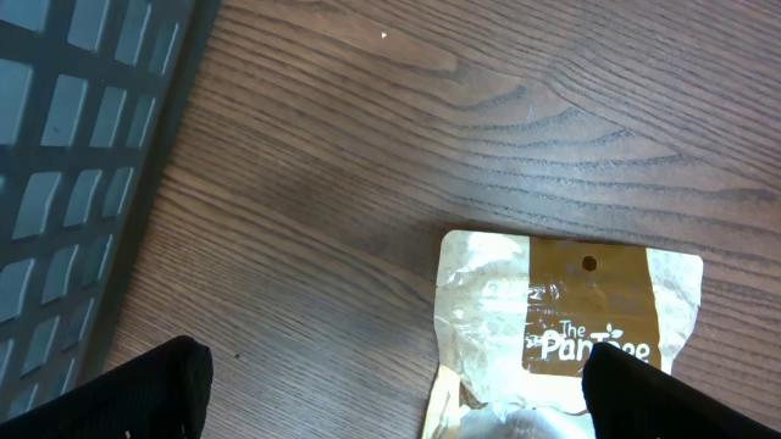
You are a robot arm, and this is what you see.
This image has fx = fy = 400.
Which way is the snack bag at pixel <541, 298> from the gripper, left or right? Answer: right
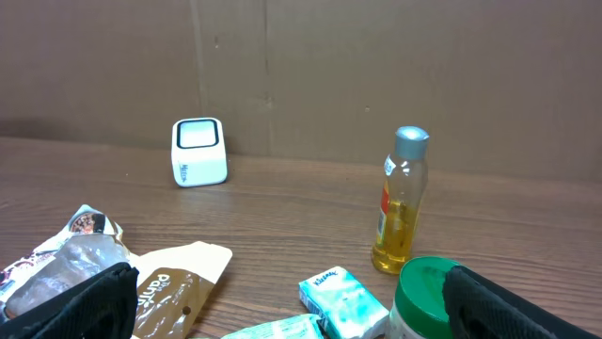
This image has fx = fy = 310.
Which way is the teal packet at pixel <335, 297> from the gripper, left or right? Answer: right
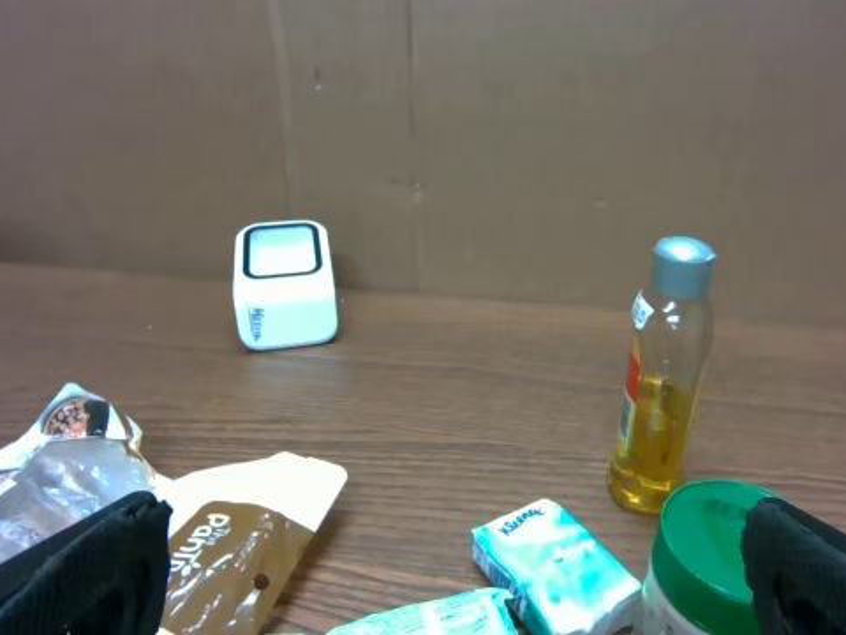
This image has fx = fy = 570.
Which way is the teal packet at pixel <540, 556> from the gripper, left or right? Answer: right
